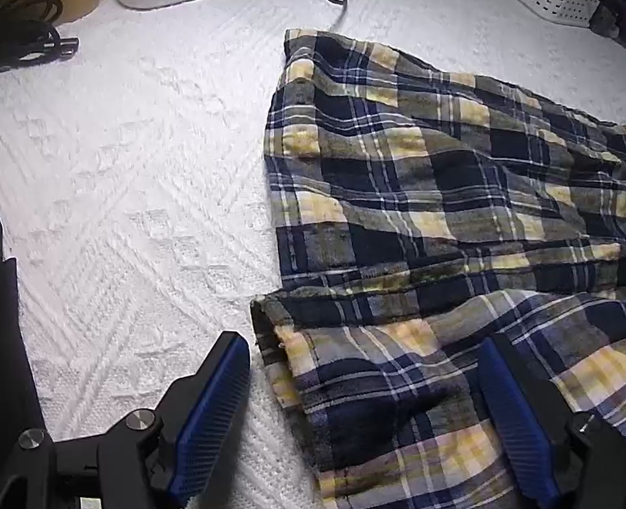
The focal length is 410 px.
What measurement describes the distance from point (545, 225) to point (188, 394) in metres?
0.15

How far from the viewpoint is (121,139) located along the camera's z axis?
0.16m

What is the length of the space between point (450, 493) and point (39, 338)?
0.14 meters

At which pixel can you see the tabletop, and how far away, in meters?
(122,169), 0.156 meters

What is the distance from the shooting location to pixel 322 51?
19.4 cm

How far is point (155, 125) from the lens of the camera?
0.17 m

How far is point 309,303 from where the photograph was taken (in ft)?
0.41

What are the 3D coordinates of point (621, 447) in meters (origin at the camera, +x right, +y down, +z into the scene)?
(0.060, 0.041, 0.057)

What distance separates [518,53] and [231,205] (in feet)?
0.87

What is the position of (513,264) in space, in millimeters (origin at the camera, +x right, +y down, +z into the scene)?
(74, 4, 138)

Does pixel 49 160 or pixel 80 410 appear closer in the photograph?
pixel 80 410

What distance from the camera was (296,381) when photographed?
11.0 cm

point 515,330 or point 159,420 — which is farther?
point 515,330

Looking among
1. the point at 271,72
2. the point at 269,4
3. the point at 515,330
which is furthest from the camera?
the point at 269,4

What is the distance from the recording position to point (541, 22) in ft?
1.03

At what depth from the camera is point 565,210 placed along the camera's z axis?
0.17m

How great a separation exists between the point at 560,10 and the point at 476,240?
34.9cm

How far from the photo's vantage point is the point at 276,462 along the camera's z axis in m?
0.11
